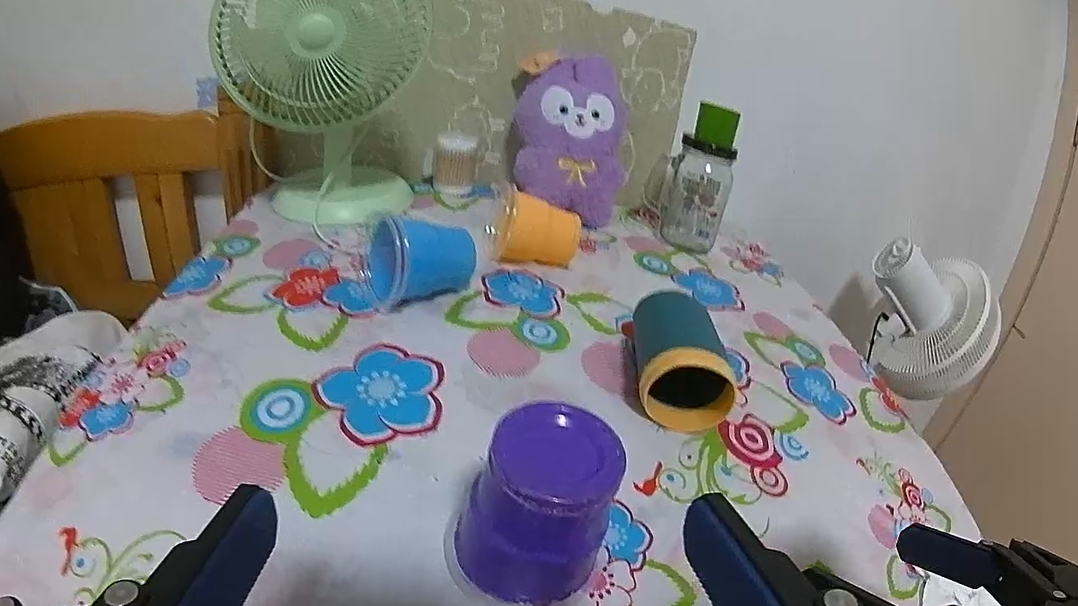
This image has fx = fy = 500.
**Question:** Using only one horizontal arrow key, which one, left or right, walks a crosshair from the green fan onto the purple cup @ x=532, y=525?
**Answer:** Right.

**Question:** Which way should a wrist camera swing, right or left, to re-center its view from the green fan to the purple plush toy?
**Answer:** Right.

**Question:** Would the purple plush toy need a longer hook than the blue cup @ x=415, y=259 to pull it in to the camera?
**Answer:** Yes.

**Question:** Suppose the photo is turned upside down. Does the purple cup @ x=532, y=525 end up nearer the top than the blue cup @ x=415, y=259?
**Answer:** Yes.

